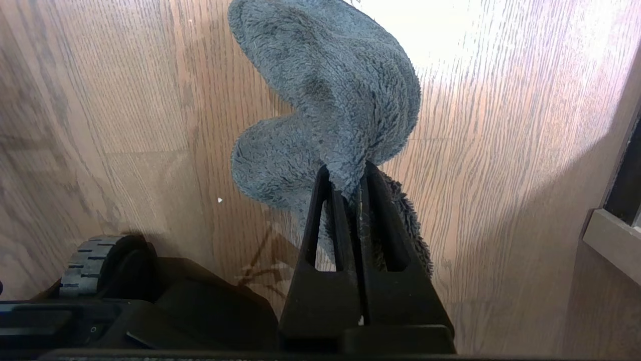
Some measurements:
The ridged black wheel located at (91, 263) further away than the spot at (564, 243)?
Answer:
No.
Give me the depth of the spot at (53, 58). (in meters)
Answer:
~0.428 m.
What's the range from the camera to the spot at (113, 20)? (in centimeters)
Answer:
~40.6 cm.
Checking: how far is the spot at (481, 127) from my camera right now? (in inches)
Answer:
~18.0 in.
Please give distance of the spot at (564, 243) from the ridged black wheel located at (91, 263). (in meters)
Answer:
~0.730 m.
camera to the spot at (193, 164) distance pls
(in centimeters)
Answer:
~48.8 cm.
